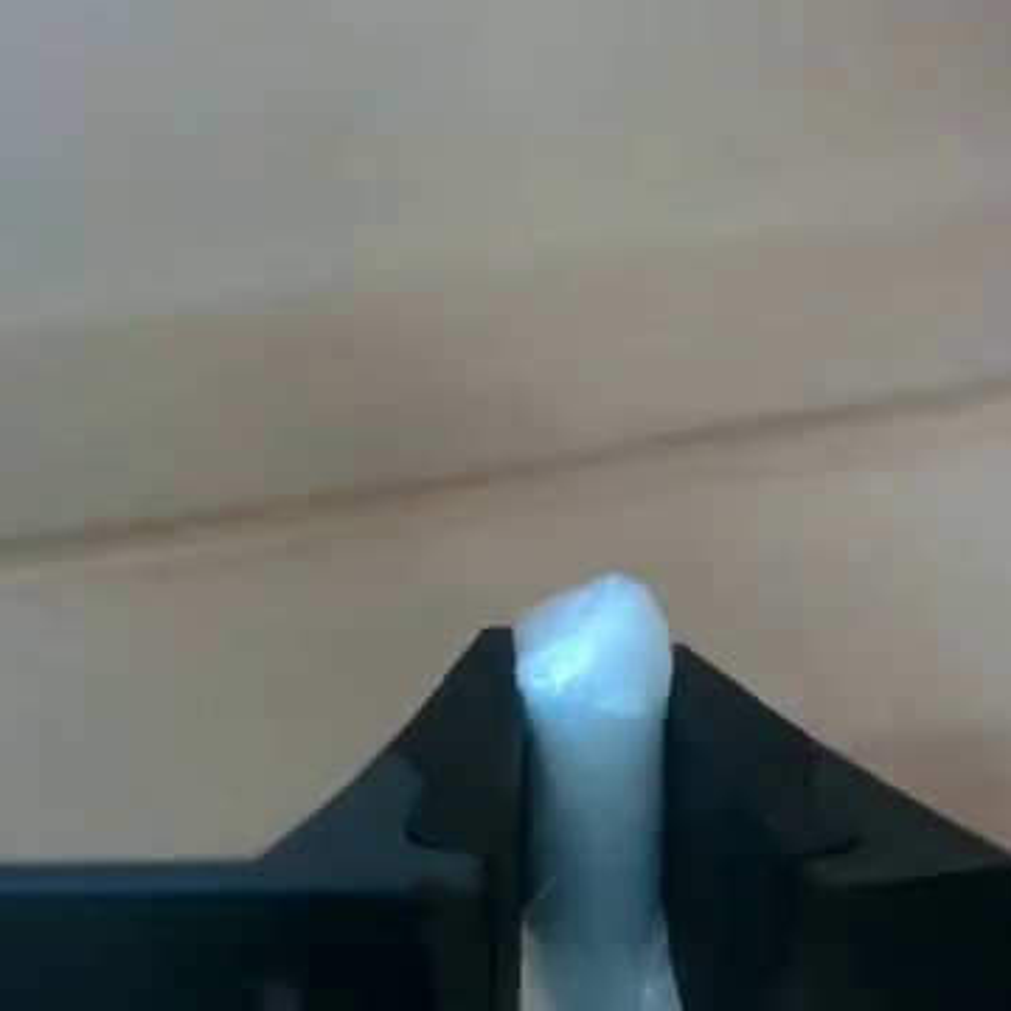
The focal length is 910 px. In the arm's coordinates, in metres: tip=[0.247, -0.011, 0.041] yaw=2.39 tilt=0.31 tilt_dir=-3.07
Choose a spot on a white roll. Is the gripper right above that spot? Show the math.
White roll: at (591, 790)
Spot straight below the gripper: (497, 595)
Offset right in the picture ~ -0.006 m, after correcting for the viewing angle (in raw pixels, the point is right of the landing spot)
Offset up in the picture ~ -0.004 m
Picture right, in the arm's axes = (cos(yaw), sin(yaw)) = (cos(2.39), sin(2.39)) = (-0.731, 0.683)
Picture up, in the arm's axes = (-sin(yaw), cos(yaw)) = (-0.683, -0.731)
Move = offset right * picture right + offset up * picture up = -0.006 * (-0.731, 0.683) + (-0.004) * (-0.683, -0.731) = (0.007, -0.001) m
Goal = tip + move = (0.247, -0.011) + (0.007, -0.001) = (0.254, -0.012) m
Length of the move = sqrt(0.007**2 + (-0.001)**2) = 0.007 m
Lined up (within 0.02 m)? 0.007 < 0.02, so yes
